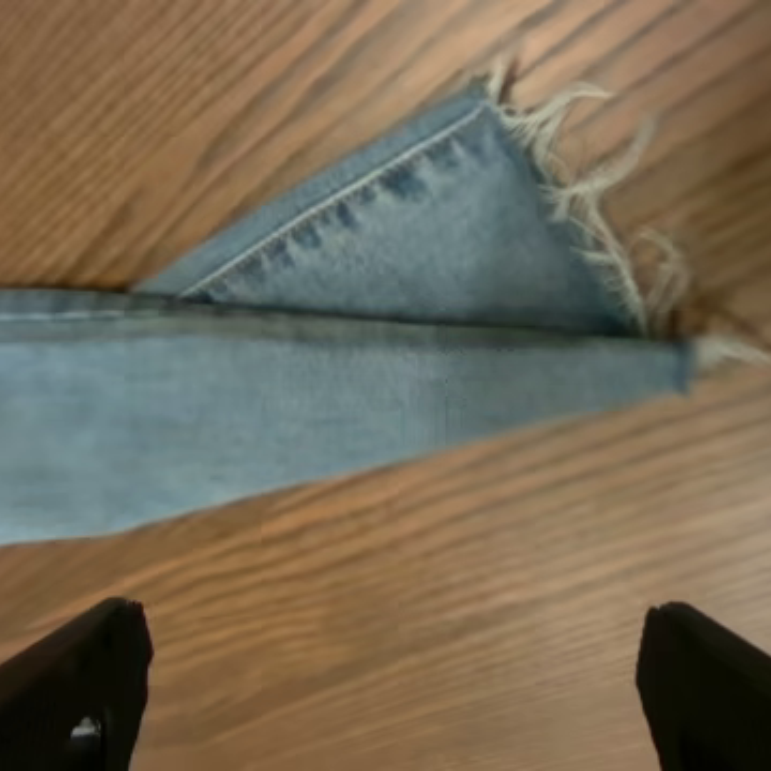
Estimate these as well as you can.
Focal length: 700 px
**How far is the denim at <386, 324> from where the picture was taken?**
224 mm

